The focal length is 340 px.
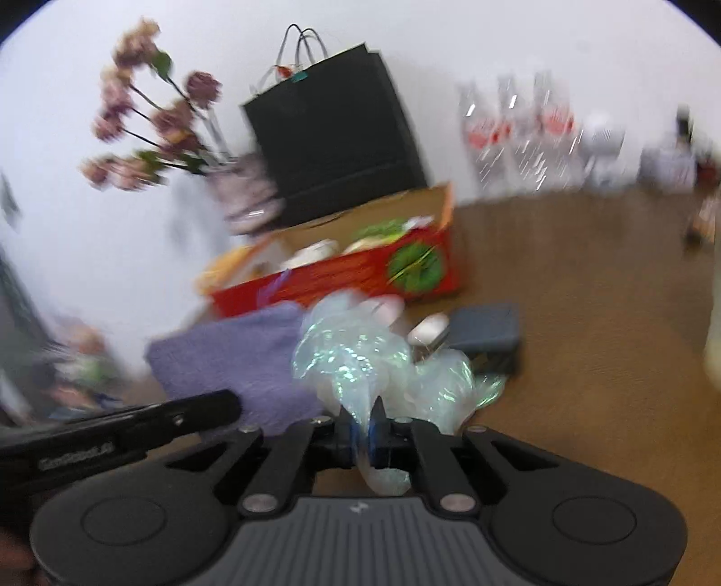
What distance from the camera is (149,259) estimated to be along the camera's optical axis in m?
0.923

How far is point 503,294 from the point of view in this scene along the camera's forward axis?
1.012ft

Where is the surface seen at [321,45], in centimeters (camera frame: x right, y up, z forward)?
(-7.2, 51.3, 45.3)

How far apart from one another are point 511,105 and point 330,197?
353 millimetres

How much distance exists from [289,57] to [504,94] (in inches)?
15.76

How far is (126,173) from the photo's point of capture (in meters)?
0.455

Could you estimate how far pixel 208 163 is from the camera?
1.811 ft

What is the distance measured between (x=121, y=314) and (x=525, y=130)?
4.991ft

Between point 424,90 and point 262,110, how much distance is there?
28.4cm

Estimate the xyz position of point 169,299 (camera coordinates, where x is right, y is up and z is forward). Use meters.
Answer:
(-0.656, 0.089, 1.010)

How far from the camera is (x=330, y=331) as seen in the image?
0.153 metres

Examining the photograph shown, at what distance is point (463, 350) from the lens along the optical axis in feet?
0.742

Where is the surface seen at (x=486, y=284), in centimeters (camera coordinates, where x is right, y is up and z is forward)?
(13.2, 4.3, 33.5)

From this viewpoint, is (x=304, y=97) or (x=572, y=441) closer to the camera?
(x=572, y=441)

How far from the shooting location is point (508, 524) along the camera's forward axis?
47 mm

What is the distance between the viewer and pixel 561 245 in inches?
13.44

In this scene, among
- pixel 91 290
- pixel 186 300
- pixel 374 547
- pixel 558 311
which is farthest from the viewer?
pixel 91 290

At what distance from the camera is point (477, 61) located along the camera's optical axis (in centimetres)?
41.3

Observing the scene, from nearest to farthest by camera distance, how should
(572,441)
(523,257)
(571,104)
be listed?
(572,441), (523,257), (571,104)

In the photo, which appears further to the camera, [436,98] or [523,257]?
[436,98]

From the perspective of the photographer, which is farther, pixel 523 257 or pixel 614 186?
pixel 614 186

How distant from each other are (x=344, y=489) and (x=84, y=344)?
1.818 metres

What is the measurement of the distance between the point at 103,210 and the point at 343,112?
958mm
